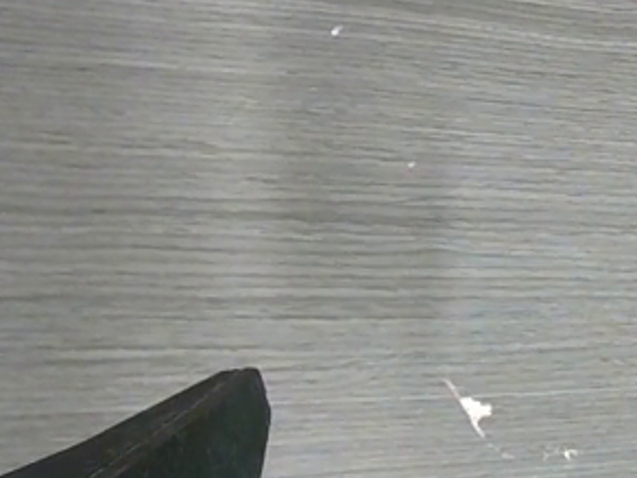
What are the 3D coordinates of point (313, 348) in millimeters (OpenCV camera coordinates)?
(-1, 34, 299)

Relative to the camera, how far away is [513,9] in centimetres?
29.5

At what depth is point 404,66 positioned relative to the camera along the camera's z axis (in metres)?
0.293

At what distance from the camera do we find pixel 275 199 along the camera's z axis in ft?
0.960

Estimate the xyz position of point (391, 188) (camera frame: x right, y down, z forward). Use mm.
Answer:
(23, -15, 296)

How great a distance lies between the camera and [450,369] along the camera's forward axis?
305mm

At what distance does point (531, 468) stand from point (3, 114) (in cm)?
19.2

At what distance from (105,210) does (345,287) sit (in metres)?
0.071

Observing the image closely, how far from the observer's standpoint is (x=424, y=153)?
0.973 ft

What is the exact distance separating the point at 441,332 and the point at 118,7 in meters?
0.133

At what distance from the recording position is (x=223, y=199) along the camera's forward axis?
29.1 cm

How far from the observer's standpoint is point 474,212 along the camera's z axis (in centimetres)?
30.0

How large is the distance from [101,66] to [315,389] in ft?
0.366

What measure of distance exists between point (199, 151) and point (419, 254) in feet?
0.236

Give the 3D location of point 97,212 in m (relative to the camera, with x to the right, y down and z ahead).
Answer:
(-0.060, -0.007, 0.288)

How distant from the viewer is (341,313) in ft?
0.980

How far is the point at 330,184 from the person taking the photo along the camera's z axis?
29.4 centimetres

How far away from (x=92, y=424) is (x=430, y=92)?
5.49 inches
